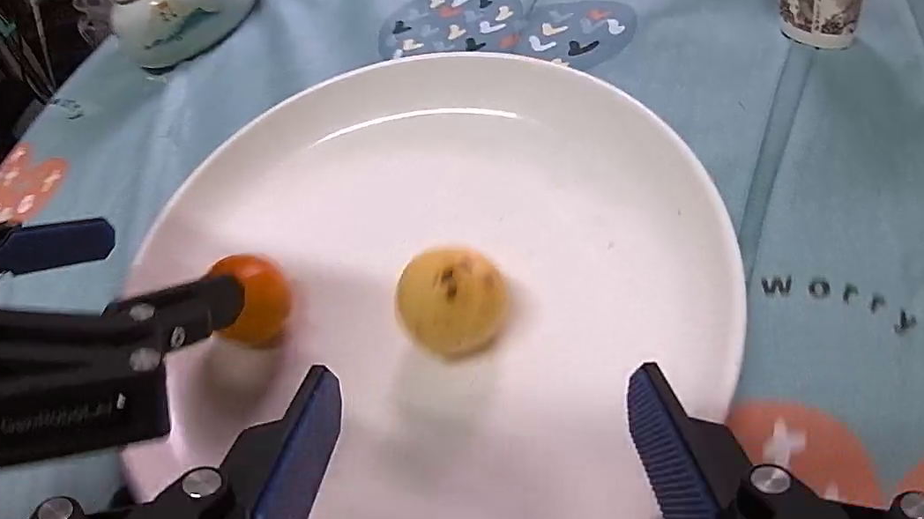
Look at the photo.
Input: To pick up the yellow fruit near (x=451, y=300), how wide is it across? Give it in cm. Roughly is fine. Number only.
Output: 4
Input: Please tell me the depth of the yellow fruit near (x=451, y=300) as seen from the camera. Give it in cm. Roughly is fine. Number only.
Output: 18
